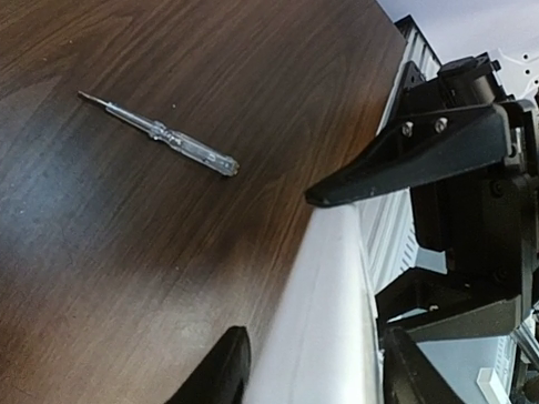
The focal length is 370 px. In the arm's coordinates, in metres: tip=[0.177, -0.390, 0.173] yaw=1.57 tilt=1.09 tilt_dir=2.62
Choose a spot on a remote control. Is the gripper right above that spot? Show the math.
Remote control: pixel (331, 306)
Where the gripper would land: (135, 315)
Offset right in the image ≈ -0.003 m
Offset up in the image ≈ 0.010 m
Image right, in the arm's axes = (cos(yaw), sin(yaw)) = (cos(1.57), sin(1.57)) = (0.001, 1.000)
Image up, in the arm's axes = (-sin(yaw), cos(yaw)) = (-1.000, 0.001)
Move = offset right × image right + offset up × image up = -0.003 × (0.001, 1.000) + 0.010 × (-1.000, 0.001) = (-0.010, -0.003) m
Goal = tip + move = (0.177, -0.390) + (-0.010, -0.003) = (0.167, -0.393) m
Length of the move = √((-0.010)² + (-0.003)²) = 0.010 m
Lined up (within 0.02 m)? 0.010 < 0.02, so yes
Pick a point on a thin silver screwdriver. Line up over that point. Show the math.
Thin silver screwdriver: pixel (159, 134)
Where the gripper would land: (135, 315)
Offset right in the image ≈ -0.004 m
Offset up in the image ≈ 0.125 m
Image right, in the arm's axes = (cos(yaw), sin(yaw)) = (cos(1.57), sin(1.57)) = (0.001, 1.000)
Image up, in the arm's axes = (-sin(yaw), cos(yaw)) = (-1.000, 0.001)
Move = offset right × image right + offset up × image up = -0.004 × (0.001, 1.000) + 0.125 × (-1.000, 0.001) = (-0.125, -0.004) m
Goal = tip + move = (0.177, -0.390) + (-0.125, -0.004) = (0.052, -0.394) m
Length of the move = √((-0.125)² + (-0.004)²) = 0.125 m
Already lined up (within 0.02 m)? 0.125 ≥ 0.02, so no
